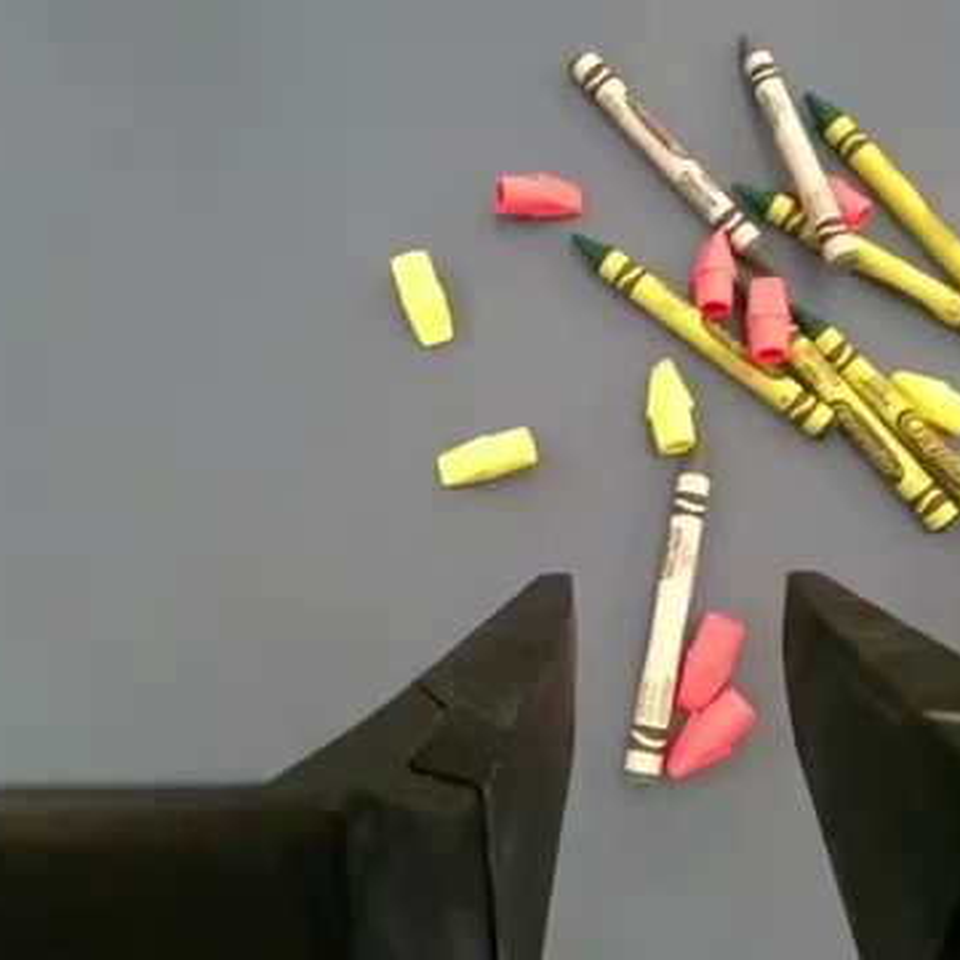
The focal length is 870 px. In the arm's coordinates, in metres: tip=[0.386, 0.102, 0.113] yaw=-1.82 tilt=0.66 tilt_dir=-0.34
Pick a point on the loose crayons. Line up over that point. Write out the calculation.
Loose crayons: at (860, 374)
Going straight down, the gripper lands at: (613, 690)
Gap right in the image ≈ 0.069 m
Gap up in the image ≈ 0.087 m
Image right, in the arm's axes = (cos(yaw), sin(yaw)) = (cos(-1.82), sin(-1.82)) = (-0.247, -0.969)
Image up, in the arm's axes = (-sin(yaw), cos(yaw)) = (0.969, -0.247)
Move = gap right × image right + gap up × image up = 0.069 × (-0.247, -0.969) + 0.087 × (0.969, -0.247) = (0.067, -0.088) m
New position = tip + move = (0.386, 0.102) + (0.067, -0.088) = (0.453, 0.014) m
Length of the move = √(0.067² + (-0.088)²) = 0.111 m
Lined up before the move (within 0.02 m)? 0.111 ≥ 0.02, so no
